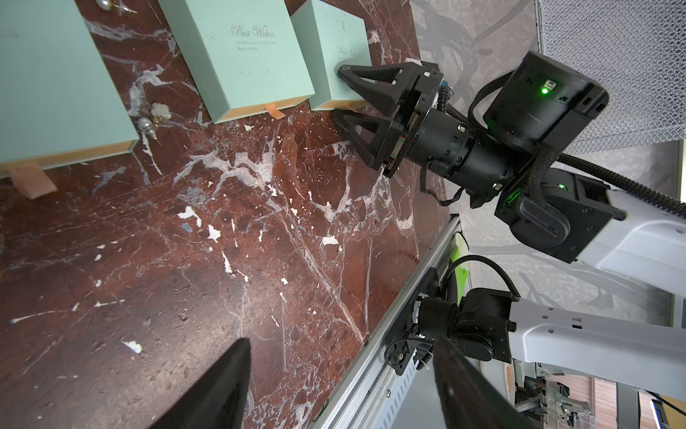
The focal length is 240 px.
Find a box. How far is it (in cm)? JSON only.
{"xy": [237, 40], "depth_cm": 18.0}
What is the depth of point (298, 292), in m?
0.252
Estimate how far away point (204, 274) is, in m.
0.189
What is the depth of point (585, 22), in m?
0.403
